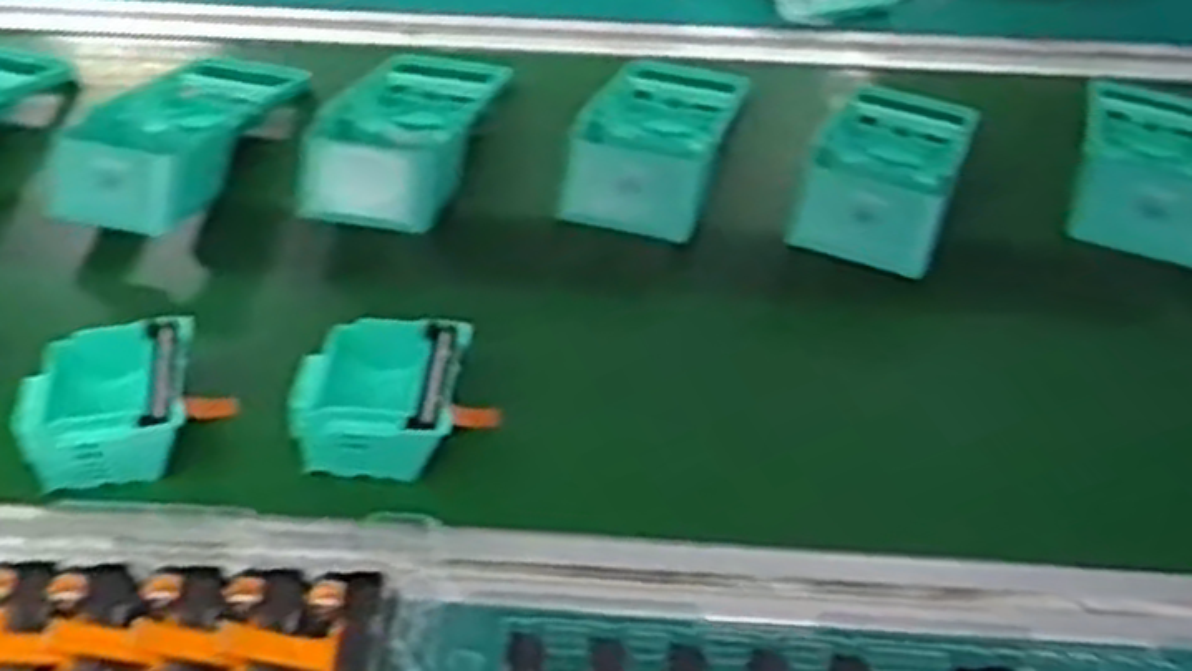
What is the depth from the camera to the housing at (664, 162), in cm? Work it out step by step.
Opposite edges: (670, 62), (635, 234)
True size parallel to the image plane ≈ 10.8 cm
Size in the image = √((670 - 635)² + (234 - 62)²) = 176 px
Focal length ≈ 1210 px
Distance = focal length × true size / size in the image = 1210 × 10.8 / 176 = 74.2 cm
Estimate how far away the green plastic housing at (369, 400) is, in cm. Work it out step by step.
Opposite edges: (287, 400), (452, 400)
True size parallel to the image plane ≈ 8.2 cm
Size in the image = 452 - 287 = 165 px
Distance = focal length × true size / size in the image = 1210 × 8.2 / 165 = 60.1 cm
